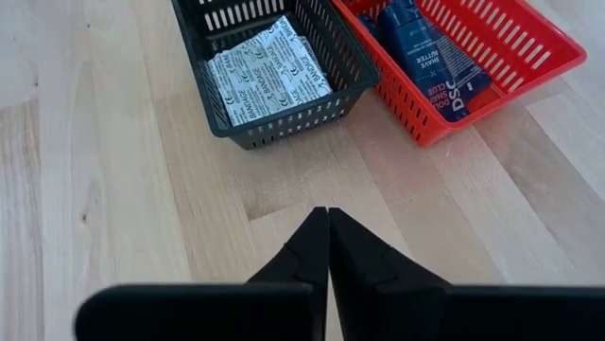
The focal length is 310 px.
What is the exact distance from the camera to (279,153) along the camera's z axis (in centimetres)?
23.5

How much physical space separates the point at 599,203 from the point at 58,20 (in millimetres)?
490

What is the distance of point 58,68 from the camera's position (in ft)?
0.91

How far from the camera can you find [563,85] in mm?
252

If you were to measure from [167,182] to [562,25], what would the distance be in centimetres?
37.0

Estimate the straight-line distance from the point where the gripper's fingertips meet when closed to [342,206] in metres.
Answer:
0.11

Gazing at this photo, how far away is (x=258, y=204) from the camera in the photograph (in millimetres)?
220

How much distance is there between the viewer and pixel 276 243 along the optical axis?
0.682 ft

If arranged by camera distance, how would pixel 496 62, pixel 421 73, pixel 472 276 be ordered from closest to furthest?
1. pixel 472 276
2. pixel 421 73
3. pixel 496 62

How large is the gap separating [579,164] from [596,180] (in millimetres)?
15

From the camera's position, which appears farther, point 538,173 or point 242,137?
point 538,173

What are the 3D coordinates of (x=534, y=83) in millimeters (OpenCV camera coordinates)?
(142, -52, 185)

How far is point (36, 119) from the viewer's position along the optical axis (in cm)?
25.6

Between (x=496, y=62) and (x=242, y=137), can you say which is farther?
(x=496, y=62)

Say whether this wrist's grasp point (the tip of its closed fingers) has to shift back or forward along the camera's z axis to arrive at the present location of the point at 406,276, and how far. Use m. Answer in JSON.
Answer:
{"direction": "back", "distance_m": 0.047}

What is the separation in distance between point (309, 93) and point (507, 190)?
16.2 cm

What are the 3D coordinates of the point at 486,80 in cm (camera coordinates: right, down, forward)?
(15.0, -7.2, 24.6)

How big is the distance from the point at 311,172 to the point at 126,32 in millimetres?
231

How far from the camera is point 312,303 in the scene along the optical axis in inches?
1.39

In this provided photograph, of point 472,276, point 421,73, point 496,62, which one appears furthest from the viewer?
point 496,62

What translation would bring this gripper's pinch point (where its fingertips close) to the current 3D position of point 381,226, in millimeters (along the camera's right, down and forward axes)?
(45, 21, 101)

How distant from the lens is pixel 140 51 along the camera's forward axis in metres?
0.28

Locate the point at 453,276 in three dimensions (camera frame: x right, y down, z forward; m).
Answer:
(0.098, 0.069, 0.195)

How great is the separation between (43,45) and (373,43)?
0.31 meters

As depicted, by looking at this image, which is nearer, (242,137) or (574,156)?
(242,137)

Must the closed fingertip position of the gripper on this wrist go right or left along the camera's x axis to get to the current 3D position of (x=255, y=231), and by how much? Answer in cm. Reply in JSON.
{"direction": "left", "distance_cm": 4.2}

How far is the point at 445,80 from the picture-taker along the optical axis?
220 millimetres
